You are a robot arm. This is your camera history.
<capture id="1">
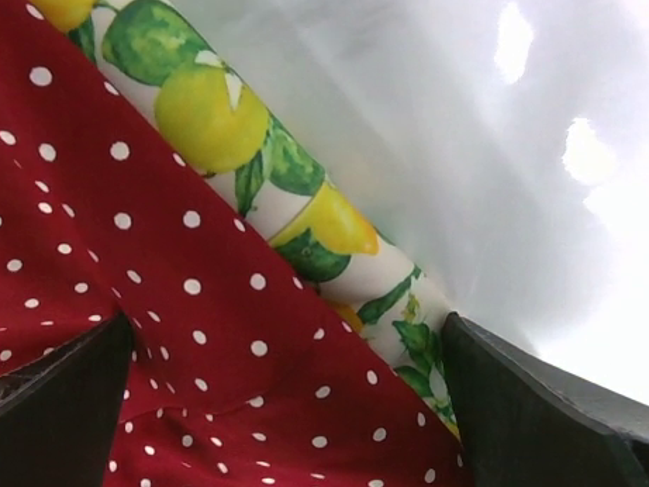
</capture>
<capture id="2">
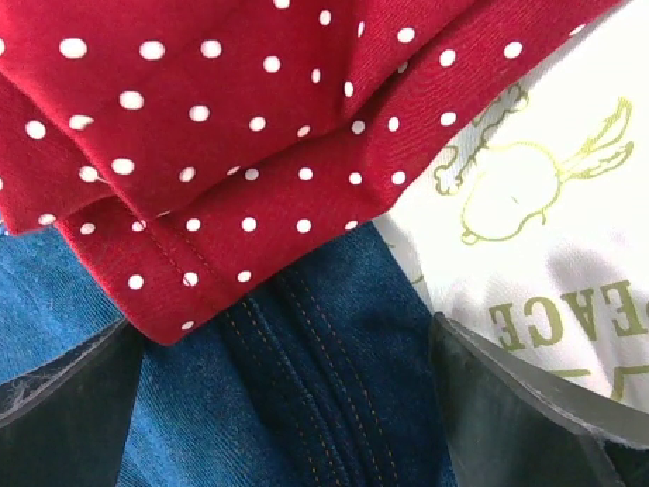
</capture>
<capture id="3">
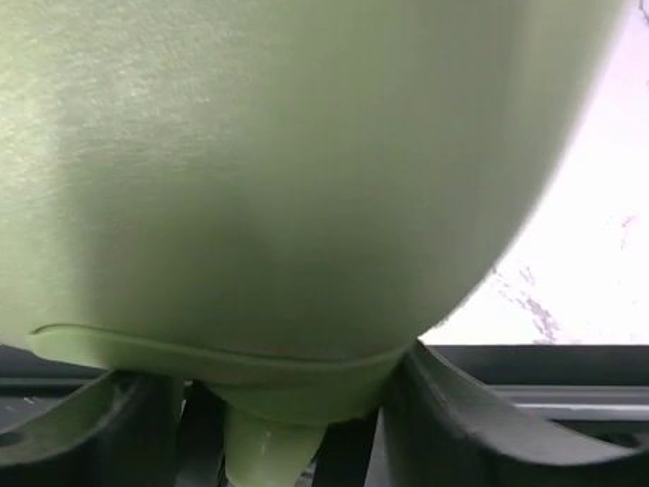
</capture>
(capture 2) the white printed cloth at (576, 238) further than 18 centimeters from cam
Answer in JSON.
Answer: {"estimate": false}
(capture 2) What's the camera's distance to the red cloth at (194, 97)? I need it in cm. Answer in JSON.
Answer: {"estimate_cm": 10.2}
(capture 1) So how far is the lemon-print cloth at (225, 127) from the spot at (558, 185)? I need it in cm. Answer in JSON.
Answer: {"estimate_cm": 7.7}
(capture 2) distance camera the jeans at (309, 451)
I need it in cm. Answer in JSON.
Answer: {"estimate_cm": 14.6}
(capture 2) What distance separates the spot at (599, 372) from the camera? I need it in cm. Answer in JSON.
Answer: {"estimate_cm": 12.4}
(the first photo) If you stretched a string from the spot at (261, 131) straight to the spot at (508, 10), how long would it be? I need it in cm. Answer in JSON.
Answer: {"estimate_cm": 5.6}
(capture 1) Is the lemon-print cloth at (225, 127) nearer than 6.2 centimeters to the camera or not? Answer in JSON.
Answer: {"estimate": false}
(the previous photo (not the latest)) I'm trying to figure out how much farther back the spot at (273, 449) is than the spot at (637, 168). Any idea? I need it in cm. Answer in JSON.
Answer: {"estimate_cm": 3.0}
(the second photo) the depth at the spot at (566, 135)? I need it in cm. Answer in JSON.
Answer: {"estimate_cm": 12.2}
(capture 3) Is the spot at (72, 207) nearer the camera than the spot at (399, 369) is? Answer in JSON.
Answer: {"estimate": true}
